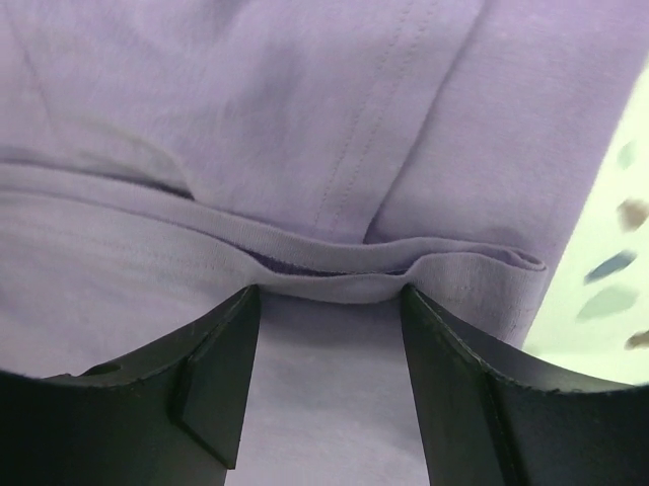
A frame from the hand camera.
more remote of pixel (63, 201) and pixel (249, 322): Pixel (63, 201).
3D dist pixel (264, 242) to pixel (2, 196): 0.109 m.
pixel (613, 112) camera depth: 0.119 m.
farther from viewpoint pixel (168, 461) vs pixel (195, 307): Pixel (195, 307).
